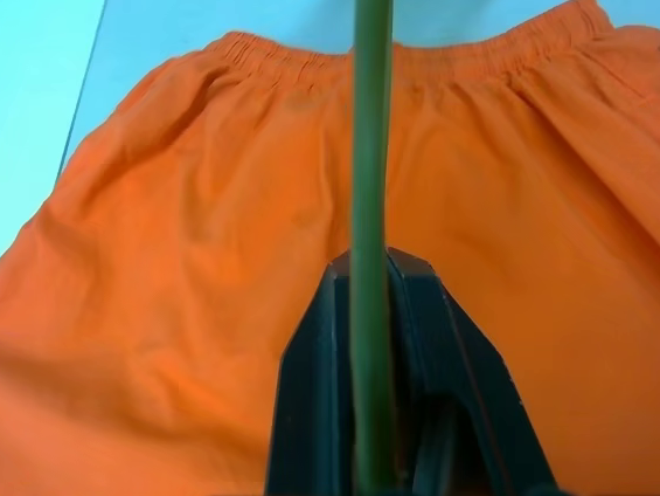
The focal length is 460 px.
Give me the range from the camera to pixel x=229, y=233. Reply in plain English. In camera coordinates, pixel x=229, y=233 has a depth of 22.3 cm.
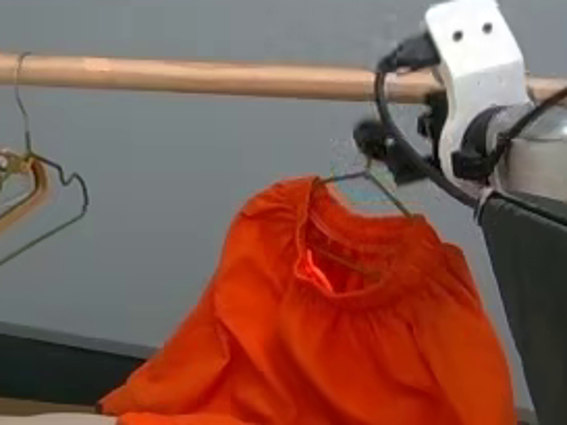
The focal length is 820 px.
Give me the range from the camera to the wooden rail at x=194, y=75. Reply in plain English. In camera coordinates, the wooden rail at x=194, y=75 has a depth of 67.1 cm.
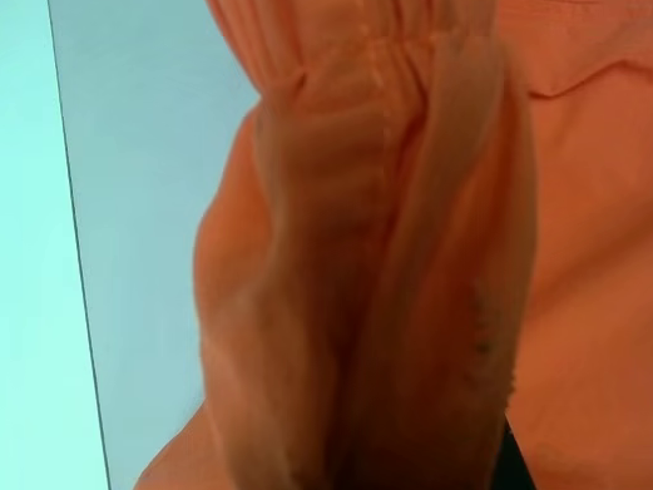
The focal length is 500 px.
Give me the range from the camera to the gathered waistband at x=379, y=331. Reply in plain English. In camera coordinates, the gathered waistband at x=379, y=331 has a depth of 8.9 cm.
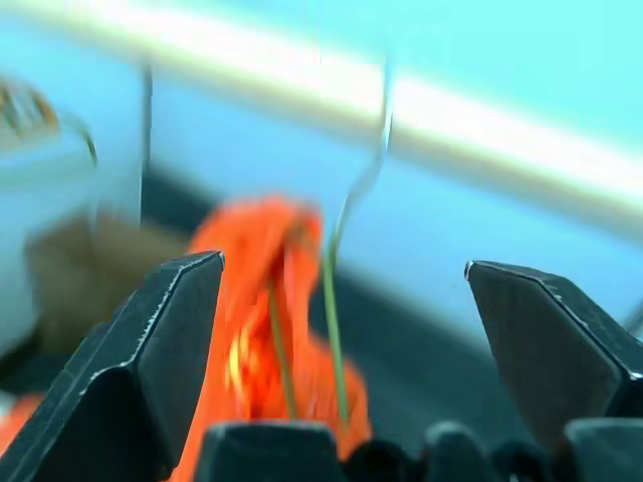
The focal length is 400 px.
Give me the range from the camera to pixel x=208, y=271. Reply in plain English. In camera coordinates, pixel x=208, y=271 has a depth of 9.3 cm.
